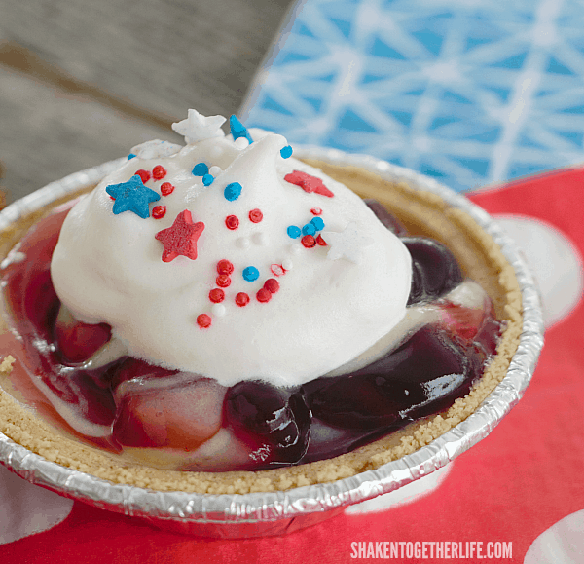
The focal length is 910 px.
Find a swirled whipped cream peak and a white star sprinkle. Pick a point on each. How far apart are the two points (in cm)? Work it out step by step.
Swirled whipped cream peak: at (229, 259), depth ≈ 15.3 cm
White star sprinkle: at (200, 127), depth ≈ 16.6 cm
Difference in the image plane ≈ 2.5 cm
Depth difference = 16.6 − 15.3 = 1.3 cm
Straight-line distance = √(difference in the image plane² + depth difference²) = √(2.5² + 1.3²) = 2.8 cm
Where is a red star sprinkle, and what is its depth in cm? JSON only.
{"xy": [180, 237], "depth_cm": 15.1}
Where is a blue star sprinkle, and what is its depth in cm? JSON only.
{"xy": [132, 197], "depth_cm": 15.4}
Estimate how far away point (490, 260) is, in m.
0.186
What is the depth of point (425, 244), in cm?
17.9
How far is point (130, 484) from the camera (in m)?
0.143
